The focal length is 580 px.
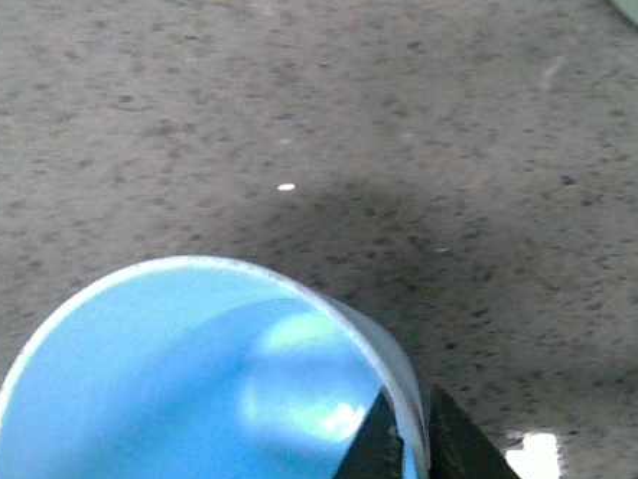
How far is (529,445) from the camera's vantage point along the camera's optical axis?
15.6cm

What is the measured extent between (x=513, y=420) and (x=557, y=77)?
100mm

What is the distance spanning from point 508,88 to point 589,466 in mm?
111

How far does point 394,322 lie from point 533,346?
1.57 inches

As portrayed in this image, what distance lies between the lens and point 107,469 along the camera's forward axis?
4.51 inches

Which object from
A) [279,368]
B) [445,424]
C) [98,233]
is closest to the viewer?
[445,424]

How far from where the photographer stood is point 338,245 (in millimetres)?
171

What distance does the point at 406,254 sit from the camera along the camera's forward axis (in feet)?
0.550

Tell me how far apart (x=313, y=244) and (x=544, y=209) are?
68 millimetres

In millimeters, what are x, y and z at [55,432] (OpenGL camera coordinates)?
(-48, -35, -105)

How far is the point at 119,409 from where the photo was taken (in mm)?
120

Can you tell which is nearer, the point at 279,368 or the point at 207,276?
the point at 207,276

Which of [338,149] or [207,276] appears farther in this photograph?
[338,149]

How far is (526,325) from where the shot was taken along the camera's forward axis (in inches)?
6.30

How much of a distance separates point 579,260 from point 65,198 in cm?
15.9

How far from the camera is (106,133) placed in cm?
18.8

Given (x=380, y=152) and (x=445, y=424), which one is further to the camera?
(x=380, y=152)

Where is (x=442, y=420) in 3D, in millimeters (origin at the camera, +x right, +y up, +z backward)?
(19, -28, -85)

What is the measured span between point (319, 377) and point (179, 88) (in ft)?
0.328

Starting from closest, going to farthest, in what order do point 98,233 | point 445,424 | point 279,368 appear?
1. point 445,424
2. point 279,368
3. point 98,233

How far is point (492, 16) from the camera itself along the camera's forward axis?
172mm

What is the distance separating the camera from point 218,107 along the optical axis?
183 mm

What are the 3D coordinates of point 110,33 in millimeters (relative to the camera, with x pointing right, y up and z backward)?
(-67, 66, -192)
